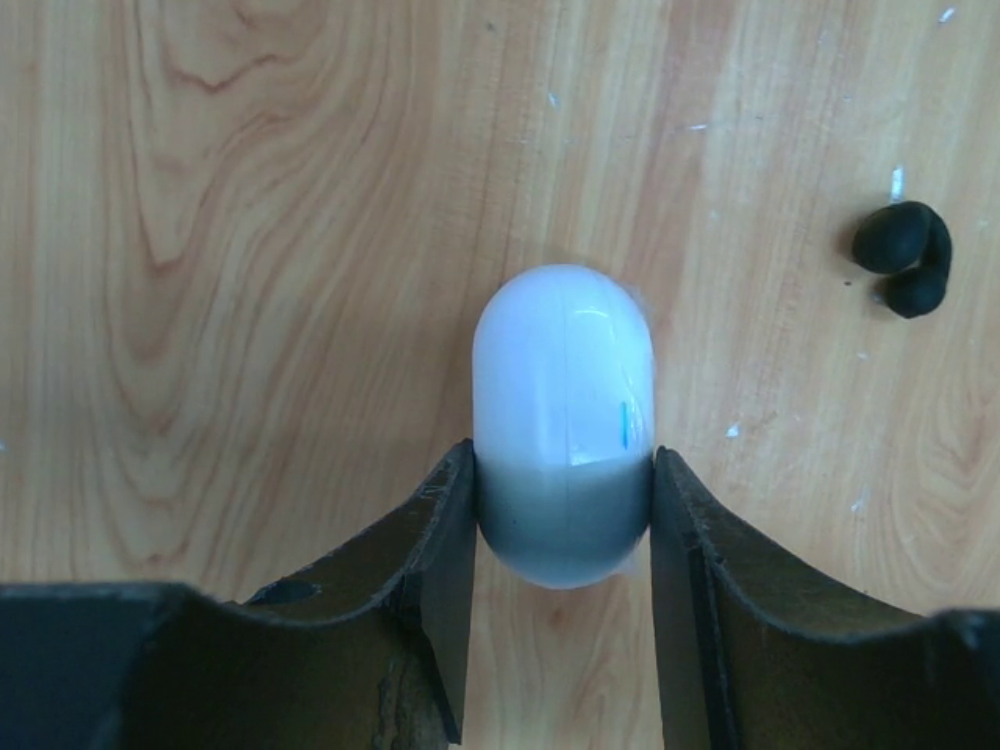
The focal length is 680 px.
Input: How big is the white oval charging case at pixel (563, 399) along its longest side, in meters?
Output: 0.065 m or so.
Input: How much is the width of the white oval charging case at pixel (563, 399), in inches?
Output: That'd be about 1.4 in.
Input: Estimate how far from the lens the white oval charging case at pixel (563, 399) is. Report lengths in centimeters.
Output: That's 12.8 cm.
